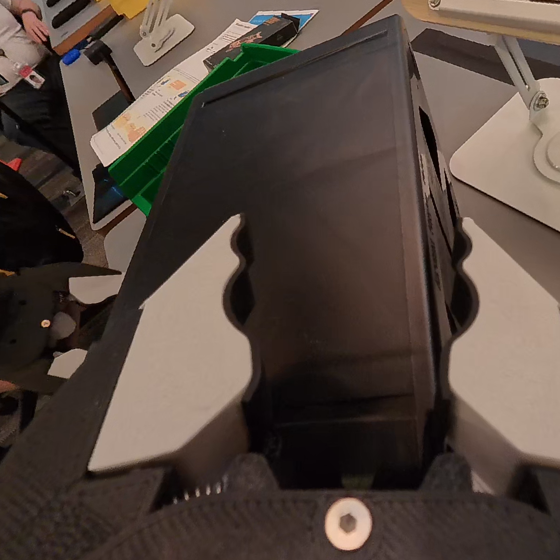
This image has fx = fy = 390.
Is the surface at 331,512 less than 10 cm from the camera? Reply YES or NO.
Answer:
YES
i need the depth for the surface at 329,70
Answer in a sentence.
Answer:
Its depth is about 23.8 cm.
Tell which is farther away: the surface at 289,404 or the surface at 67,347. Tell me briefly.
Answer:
The surface at 67,347, I'd say.
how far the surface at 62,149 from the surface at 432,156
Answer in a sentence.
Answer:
My estimate is 218.2 cm.
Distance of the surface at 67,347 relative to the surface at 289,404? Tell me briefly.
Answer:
About 29.9 cm.
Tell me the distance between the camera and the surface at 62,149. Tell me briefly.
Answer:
Somewhere near 202.5 cm.
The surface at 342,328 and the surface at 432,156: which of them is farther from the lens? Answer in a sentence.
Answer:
The surface at 432,156 is the farther one.
